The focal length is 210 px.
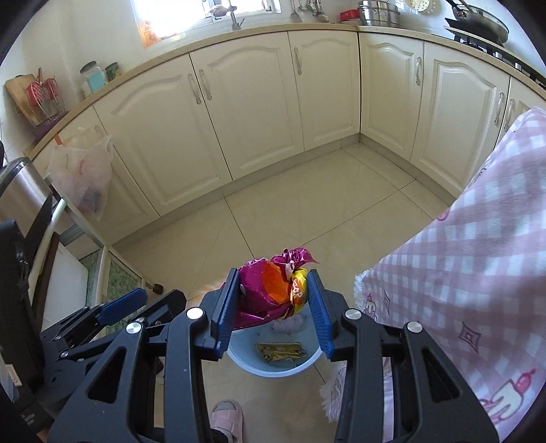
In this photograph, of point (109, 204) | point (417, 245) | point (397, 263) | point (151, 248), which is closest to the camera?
point (417, 245)

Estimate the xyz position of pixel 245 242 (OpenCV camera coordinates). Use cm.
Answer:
(-11.0, 8.8, 89.8)

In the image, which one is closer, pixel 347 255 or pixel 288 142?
pixel 347 255

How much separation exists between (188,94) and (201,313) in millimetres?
858

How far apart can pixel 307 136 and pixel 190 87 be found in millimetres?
657

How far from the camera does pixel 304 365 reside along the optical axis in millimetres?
339

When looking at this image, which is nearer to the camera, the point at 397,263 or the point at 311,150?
the point at 397,263

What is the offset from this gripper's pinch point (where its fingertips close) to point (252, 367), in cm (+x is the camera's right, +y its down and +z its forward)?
(-3.9, 26.5, 23.0)

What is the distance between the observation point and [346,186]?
1.00 m

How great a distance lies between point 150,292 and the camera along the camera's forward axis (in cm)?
78.4

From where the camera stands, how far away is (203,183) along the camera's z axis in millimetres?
993

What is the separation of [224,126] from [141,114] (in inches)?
14.52

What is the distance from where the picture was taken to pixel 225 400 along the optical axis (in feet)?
1.62

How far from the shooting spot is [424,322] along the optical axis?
138 mm

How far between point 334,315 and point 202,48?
891 mm

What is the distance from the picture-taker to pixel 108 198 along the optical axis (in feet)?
2.55

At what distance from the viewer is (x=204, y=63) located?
60.7 centimetres

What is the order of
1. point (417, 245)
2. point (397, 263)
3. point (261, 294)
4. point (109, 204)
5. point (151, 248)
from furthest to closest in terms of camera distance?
point (151, 248)
point (109, 204)
point (397, 263)
point (417, 245)
point (261, 294)

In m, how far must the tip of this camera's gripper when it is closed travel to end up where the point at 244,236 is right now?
0.80

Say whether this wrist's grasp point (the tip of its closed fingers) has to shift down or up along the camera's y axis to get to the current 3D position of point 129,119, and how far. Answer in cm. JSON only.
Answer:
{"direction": "up", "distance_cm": 44.1}

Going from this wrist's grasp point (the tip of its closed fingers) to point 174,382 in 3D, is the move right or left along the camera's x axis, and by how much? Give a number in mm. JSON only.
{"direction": "left", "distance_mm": 28}

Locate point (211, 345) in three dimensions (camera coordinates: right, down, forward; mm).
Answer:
(-21, 43, 62)

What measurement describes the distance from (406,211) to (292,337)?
745mm

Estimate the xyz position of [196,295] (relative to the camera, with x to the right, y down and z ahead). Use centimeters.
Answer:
(-29.9, 29.5, 76.9)

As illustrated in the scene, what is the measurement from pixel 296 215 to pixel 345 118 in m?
0.67

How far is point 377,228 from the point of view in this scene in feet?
2.67
